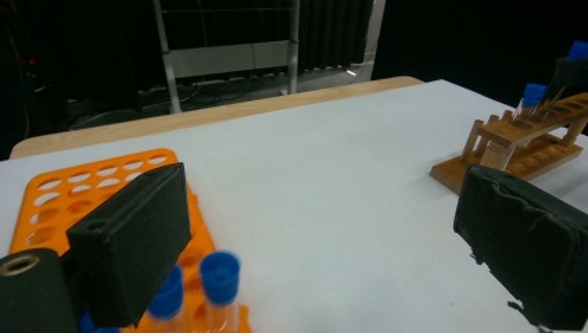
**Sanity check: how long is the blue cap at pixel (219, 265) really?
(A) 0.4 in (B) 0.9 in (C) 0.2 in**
(B) 0.9 in

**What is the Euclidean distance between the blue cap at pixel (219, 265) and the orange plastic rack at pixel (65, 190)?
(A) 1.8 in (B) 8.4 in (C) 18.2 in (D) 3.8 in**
(B) 8.4 in

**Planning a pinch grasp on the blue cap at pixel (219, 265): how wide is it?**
0.5 in

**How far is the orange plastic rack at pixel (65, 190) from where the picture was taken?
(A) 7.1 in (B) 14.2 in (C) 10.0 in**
(C) 10.0 in

